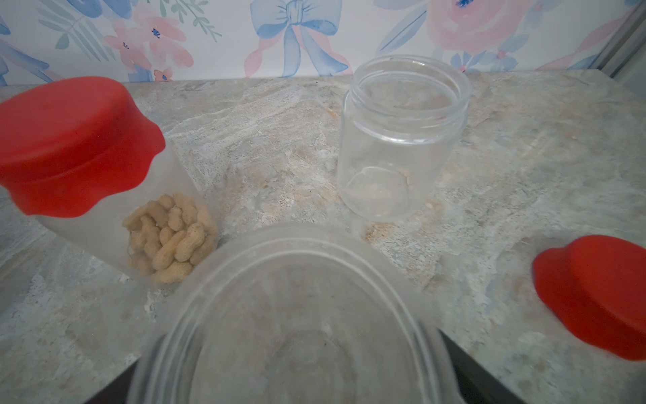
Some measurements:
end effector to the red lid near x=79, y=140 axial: 3cm.
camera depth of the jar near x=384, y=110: 14cm.
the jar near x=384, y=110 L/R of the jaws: Right.
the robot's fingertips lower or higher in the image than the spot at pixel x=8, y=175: Lower.
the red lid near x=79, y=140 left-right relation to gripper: Left.
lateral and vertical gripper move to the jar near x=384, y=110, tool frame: Right by 5cm; up by 7cm.
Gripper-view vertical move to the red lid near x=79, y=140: Up.
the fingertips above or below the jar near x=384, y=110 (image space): Below.
